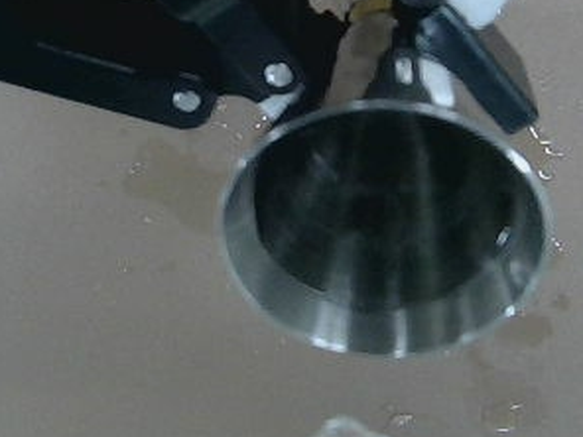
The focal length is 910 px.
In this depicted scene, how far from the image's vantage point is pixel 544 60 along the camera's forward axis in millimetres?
348

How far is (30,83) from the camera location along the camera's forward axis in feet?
0.567

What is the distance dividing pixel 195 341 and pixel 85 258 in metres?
0.063

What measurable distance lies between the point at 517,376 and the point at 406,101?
0.324m

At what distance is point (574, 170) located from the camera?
1.214ft

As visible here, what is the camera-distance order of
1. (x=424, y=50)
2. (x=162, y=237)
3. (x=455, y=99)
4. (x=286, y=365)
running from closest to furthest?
(x=455, y=99), (x=424, y=50), (x=162, y=237), (x=286, y=365)

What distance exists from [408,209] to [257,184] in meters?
0.027

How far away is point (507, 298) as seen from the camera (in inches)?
5.46

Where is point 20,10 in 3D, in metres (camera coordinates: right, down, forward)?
(-0.050, -0.039, 0.166)

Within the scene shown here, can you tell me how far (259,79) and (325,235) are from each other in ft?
0.120

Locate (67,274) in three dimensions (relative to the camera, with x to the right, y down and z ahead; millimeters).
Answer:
(-100, 25, 408)

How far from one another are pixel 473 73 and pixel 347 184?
1.52 inches

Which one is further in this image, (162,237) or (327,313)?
(162,237)

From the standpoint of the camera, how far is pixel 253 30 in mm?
162

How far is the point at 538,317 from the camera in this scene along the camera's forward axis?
40.5cm

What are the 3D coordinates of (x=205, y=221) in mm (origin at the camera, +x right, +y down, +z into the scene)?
(-37, 1, 391)

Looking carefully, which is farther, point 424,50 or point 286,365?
point 286,365

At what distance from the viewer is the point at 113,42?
0.173 metres

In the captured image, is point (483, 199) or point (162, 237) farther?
point (162, 237)

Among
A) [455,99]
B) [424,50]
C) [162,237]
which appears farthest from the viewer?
[162,237]

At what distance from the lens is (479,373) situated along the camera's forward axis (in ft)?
1.383

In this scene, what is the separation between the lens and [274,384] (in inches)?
16.98

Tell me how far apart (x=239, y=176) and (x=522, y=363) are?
31.8 centimetres
